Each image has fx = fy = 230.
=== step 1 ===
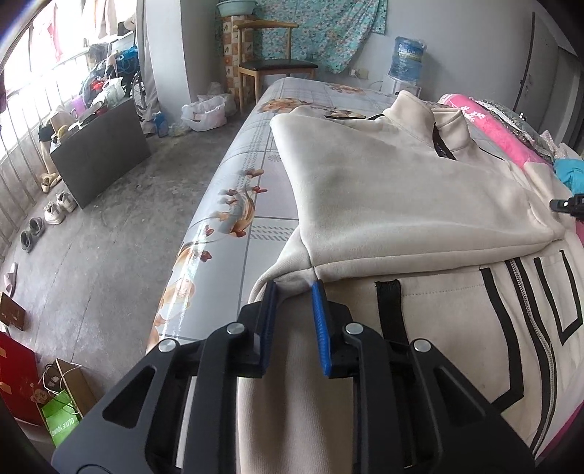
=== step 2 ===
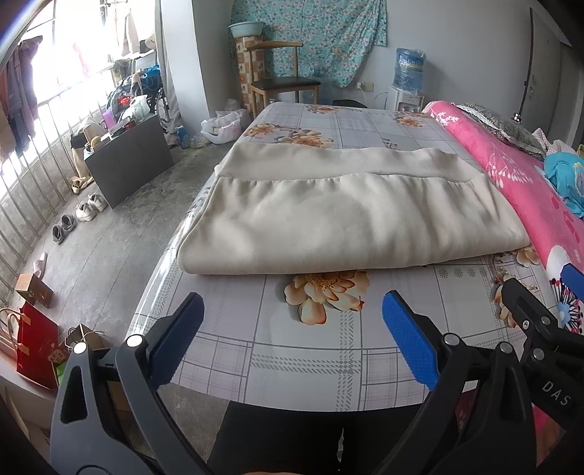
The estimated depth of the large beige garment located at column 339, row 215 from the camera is 9.4 inches.
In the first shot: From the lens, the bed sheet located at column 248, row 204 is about 7.2 inches away.
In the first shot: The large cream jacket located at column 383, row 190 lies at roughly 7.4 inches from the camera.
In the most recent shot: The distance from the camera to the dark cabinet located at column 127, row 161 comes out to 42.3 inches.
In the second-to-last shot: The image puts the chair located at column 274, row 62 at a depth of 45.4 inches.
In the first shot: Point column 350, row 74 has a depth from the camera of 60.3 inches.
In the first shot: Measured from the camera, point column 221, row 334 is 2.8 inches away.
